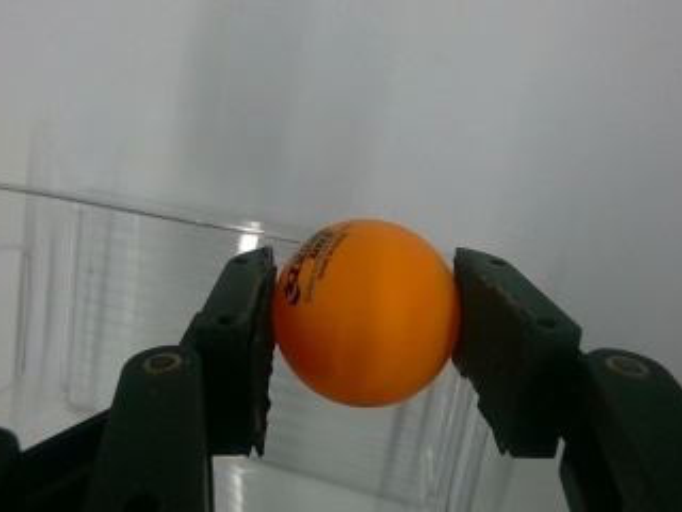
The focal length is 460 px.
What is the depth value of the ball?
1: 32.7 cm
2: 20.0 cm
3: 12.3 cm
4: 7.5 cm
4
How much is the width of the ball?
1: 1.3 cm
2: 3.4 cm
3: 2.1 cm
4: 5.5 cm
2
